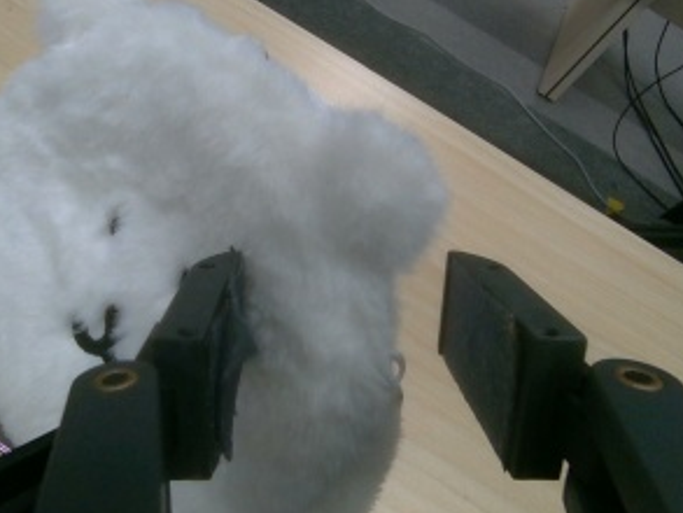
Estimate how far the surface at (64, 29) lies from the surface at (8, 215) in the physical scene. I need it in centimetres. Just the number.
5.1
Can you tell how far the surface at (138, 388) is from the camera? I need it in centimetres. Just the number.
6.1
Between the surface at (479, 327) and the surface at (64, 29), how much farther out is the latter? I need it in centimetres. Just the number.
2.6
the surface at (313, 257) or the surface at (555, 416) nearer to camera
surface at (555, 416)
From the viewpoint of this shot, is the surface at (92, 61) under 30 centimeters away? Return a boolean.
True
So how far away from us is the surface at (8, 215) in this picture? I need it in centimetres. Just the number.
12.8
